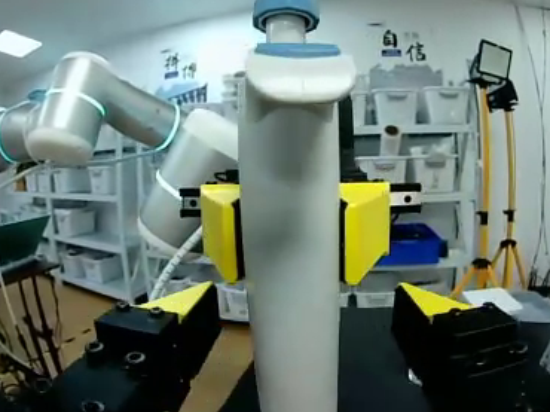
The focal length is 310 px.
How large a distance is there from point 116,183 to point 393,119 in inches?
81.72

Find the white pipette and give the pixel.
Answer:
(295, 274)

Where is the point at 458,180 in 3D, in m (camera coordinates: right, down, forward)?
(1.315, -0.161, 1.978)

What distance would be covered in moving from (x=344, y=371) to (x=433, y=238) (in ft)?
5.097

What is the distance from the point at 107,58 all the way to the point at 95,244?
2041mm

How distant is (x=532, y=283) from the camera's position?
1.938 m

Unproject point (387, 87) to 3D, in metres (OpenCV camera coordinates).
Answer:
(0.849, -0.904, 2.164)

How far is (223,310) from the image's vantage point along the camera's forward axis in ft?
7.044

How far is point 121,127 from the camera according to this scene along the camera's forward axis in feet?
1.743

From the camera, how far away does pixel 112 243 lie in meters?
2.525

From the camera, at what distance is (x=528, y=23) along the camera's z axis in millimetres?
1729

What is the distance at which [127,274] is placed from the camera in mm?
2349

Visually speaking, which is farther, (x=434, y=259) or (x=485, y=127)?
(x=434, y=259)

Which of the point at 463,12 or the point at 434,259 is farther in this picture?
the point at 463,12

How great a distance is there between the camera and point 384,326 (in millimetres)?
627

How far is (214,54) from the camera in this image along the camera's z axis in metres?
2.552

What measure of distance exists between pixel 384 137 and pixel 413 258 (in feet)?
2.404
